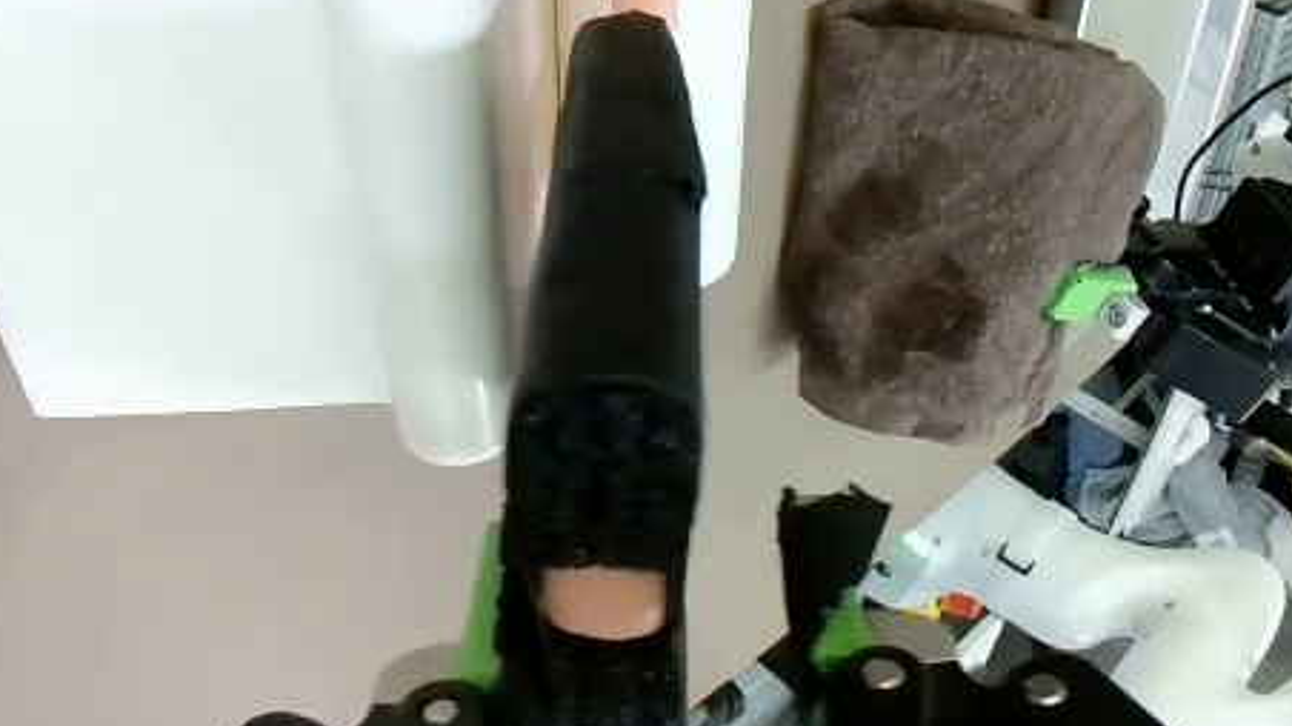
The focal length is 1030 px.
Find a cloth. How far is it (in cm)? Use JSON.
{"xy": [981, 144], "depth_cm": 33.7}
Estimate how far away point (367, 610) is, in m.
0.31
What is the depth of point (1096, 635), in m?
0.82
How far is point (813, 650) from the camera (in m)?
0.12
